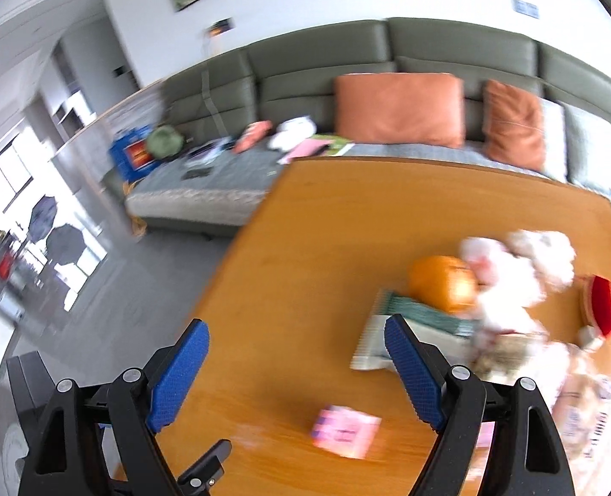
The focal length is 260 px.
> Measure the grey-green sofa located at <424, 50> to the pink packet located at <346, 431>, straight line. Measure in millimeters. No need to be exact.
1360 mm
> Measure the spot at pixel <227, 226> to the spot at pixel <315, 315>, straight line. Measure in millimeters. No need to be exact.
940 mm
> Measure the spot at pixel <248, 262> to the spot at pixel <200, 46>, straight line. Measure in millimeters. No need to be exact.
1771 mm
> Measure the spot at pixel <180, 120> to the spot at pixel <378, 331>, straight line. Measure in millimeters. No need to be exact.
1802 mm
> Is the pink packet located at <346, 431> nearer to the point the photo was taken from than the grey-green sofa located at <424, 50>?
Yes
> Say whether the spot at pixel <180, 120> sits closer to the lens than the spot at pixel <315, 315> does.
No
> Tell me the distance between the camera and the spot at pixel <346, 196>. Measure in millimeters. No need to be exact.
412 mm
